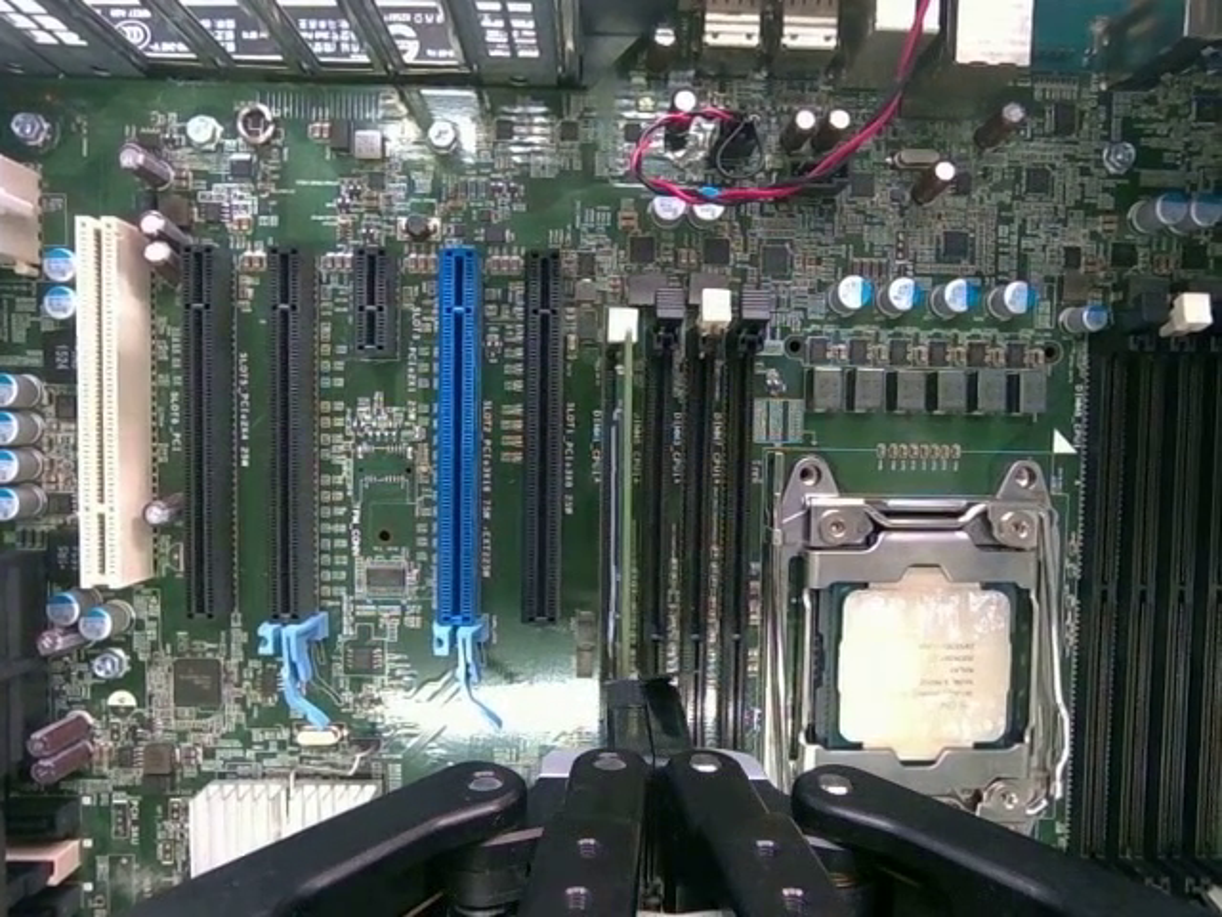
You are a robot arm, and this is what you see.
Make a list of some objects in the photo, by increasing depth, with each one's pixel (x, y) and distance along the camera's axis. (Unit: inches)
- white expansion slot: [113, 285]; 6.7 in
- black expansion slot: [207, 316]; 6.9 in
- cylindrical capacitor: [153, 170]; 7.0 in
- cylindrical capacitor: [799, 128]; 7.0 in
- black expansion slot: [289, 285]; 7.0 in
- black expansion slot: [375, 310]; 7.0 in
- cylindrical capacitor: [1007, 121]; 7.0 in
- cylindrical capacitor: [50, 740]; 7.0 in
- cylindrical capacitor: [54, 768]; 7.1 in
- cylindrical capacitor: [938, 178]; 7.1 in
- cylindrical capacitor: [107, 619]; 7.1 in
- cylindrical capacitor: [852, 295]; 7.2 in
- cylindrical capacitor: [898, 298]; 7.2 in
- cylindrical capacitor: [949, 300]; 7.2 in
- cylindrical capacitor: [1009, 300]; 7.2 in
- cylindrical capacitor: [1091, 318]; 7.3 in
- black expansion slot: [545, 383]; 7.3 in

